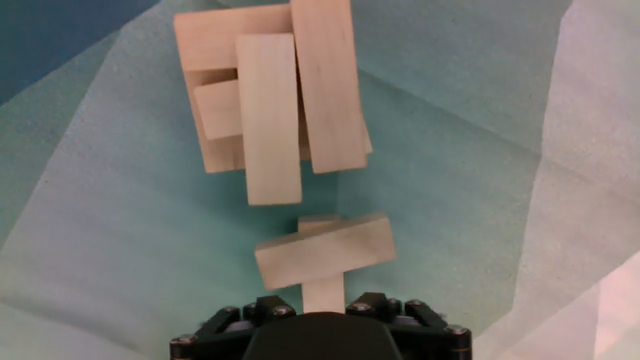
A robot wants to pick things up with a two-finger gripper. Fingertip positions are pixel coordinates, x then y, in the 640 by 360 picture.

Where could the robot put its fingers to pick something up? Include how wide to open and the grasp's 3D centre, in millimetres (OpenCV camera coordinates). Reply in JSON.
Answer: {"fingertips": [[313, 196], [338, 298]], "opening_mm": 68, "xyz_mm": [1, 38, 273]}

